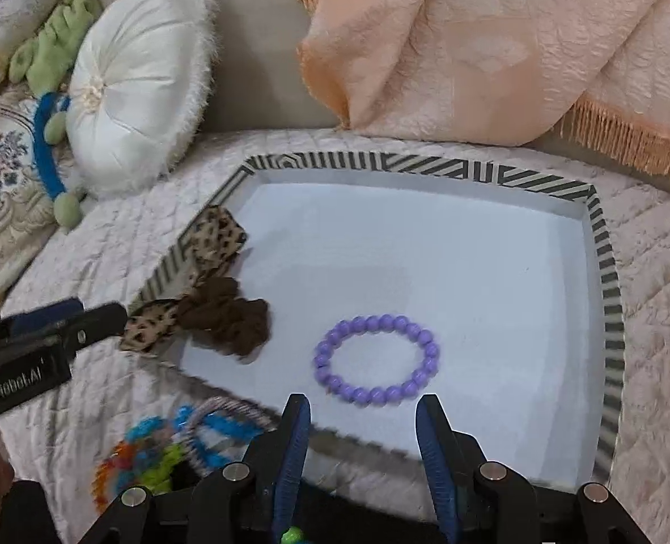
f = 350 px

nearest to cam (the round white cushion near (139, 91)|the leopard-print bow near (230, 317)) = the leopard-print bow
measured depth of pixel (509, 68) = 0.264 metres
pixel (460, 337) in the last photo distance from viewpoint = 0.200 metres
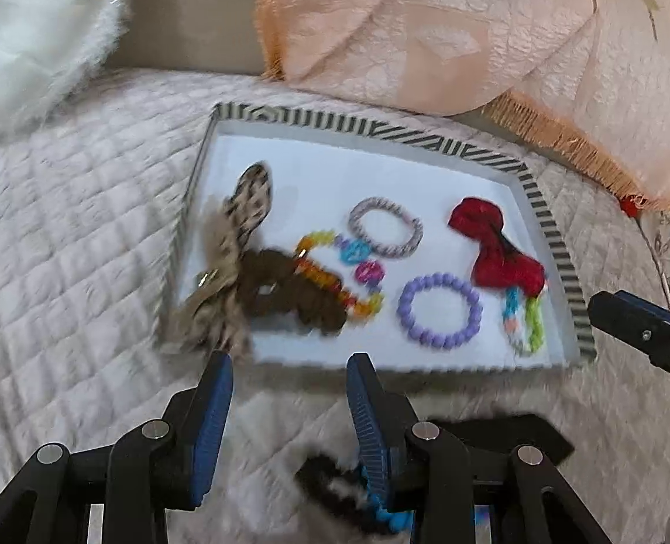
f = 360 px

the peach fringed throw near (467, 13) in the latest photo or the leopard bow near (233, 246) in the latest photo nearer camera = the leopard bow
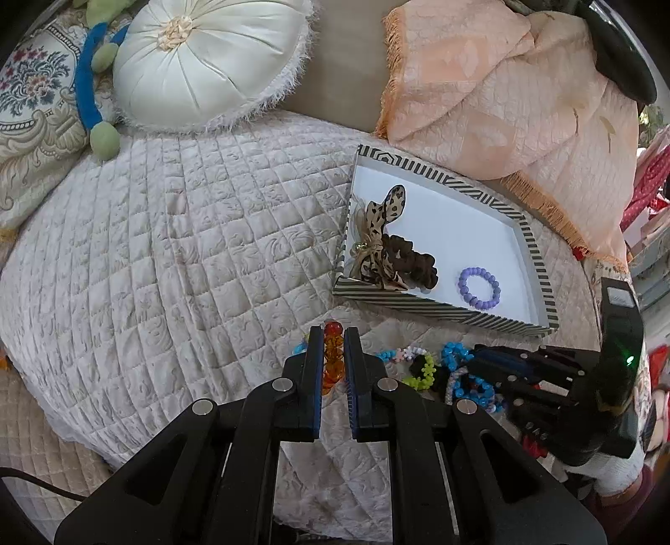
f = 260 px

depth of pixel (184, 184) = 0.276 metres
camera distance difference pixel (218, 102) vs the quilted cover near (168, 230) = 0.056 metres
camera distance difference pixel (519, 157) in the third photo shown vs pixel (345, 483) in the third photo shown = 0.195 metres
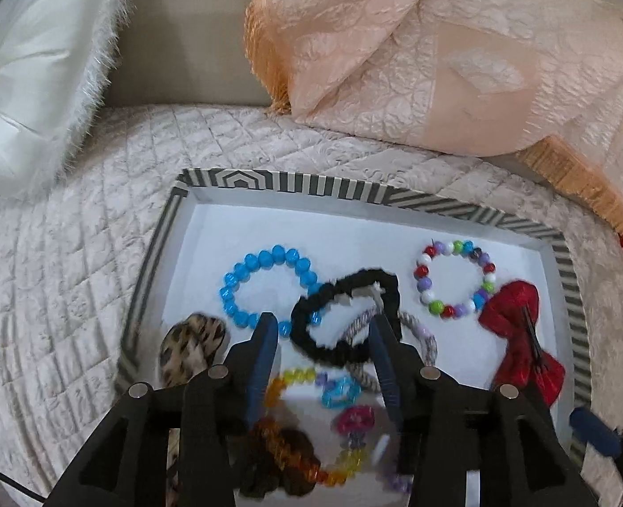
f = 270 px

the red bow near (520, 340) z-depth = 0.144 metres
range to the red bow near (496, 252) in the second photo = 0.287 metres
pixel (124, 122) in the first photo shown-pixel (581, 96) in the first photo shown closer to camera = pixel (581, 96) in the first photo shown
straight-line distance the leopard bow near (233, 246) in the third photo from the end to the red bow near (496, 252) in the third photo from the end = 0.213 metres
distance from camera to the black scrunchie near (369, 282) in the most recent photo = 0.162 metres
